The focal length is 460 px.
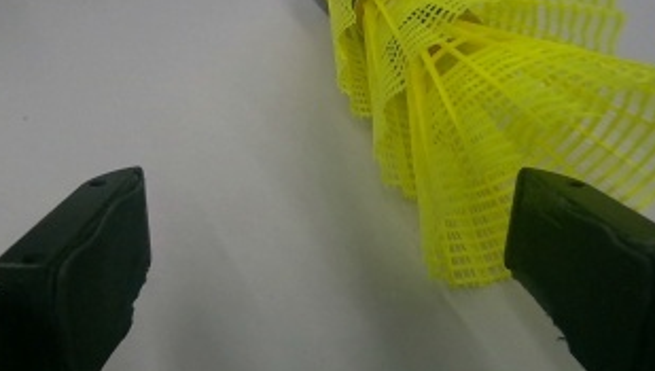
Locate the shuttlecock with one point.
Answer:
(484, 109)

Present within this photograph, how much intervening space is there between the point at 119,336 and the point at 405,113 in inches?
3.29

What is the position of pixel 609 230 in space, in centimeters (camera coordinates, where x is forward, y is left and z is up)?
(7.3, -4.2, -0.7)

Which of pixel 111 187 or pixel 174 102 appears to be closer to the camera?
pixel 111 187

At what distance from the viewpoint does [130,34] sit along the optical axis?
0.16 meters

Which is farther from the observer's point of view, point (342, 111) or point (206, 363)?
point (342, 111)

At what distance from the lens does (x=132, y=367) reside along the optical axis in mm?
101

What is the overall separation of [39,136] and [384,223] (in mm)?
105

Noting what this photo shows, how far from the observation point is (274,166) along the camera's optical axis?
0.14 metres

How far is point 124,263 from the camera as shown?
0.08m

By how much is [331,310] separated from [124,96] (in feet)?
0.31

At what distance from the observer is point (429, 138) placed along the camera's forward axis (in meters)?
0.11

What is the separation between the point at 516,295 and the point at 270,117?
0.279ft

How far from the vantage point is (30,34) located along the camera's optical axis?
6.07 inches

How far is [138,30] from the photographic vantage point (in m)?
0.16

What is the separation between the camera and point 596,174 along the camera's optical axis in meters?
0.12

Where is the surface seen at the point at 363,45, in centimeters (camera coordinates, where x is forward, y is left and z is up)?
(12.9, -1.0, 3.9)

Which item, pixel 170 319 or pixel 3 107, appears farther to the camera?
pixel 3 107
